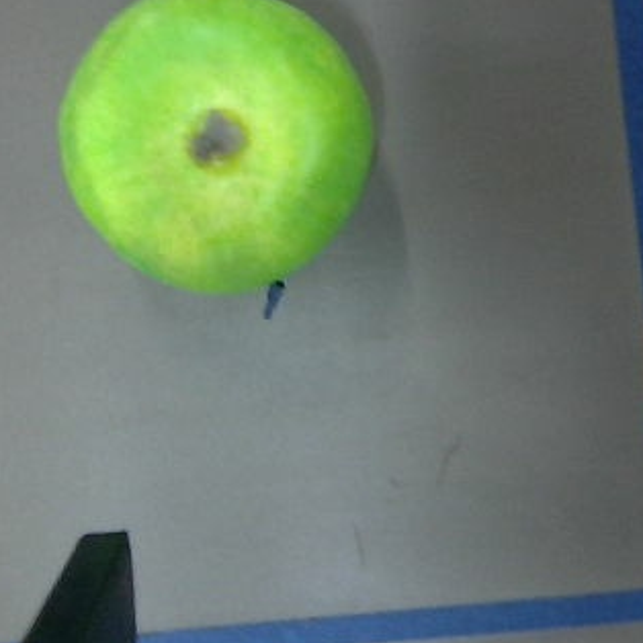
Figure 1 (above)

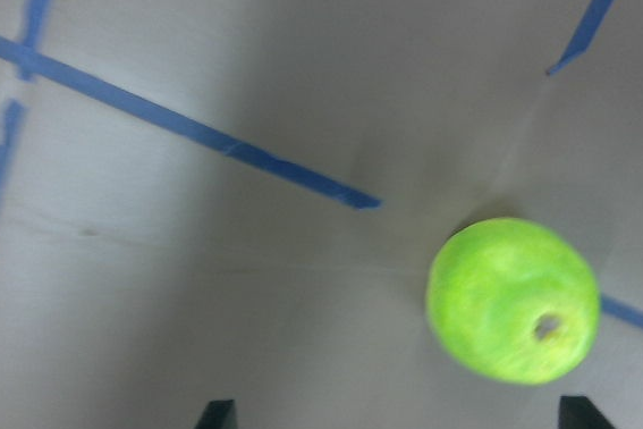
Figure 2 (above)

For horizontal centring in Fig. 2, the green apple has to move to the left.
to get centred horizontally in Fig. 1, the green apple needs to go right.
